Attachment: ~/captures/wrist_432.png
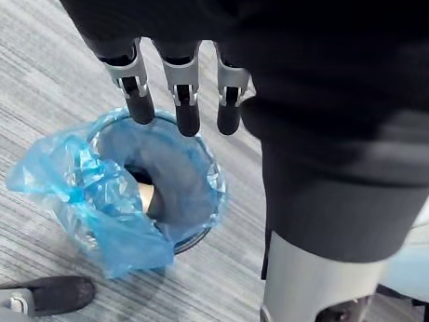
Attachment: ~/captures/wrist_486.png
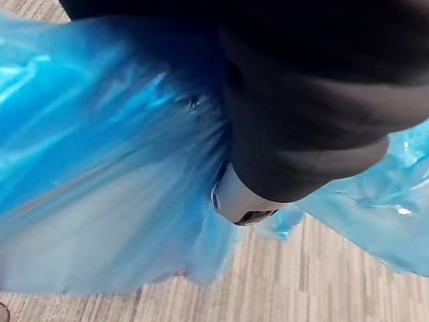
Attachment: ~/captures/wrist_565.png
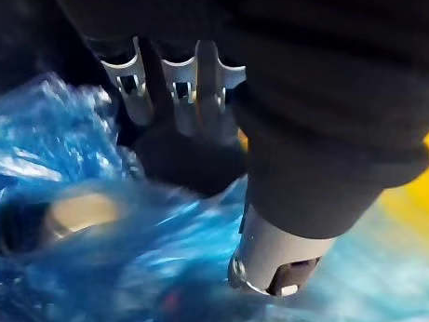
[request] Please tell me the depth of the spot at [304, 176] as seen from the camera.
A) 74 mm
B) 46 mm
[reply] A
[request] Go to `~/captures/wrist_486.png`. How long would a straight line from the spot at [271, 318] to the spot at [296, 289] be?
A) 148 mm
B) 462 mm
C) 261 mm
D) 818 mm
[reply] A
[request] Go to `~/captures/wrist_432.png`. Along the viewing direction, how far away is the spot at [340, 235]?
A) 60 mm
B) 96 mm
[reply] A
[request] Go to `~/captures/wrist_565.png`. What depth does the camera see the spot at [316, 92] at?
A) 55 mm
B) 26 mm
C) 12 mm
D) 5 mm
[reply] A
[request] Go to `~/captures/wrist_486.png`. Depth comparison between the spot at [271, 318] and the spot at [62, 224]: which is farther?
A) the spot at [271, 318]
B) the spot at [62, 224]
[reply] A
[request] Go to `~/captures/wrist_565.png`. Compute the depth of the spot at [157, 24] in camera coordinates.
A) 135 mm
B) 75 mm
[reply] B
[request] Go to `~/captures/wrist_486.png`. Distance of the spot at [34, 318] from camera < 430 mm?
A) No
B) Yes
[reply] A
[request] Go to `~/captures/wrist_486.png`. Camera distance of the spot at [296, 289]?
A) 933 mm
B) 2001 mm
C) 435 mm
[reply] A
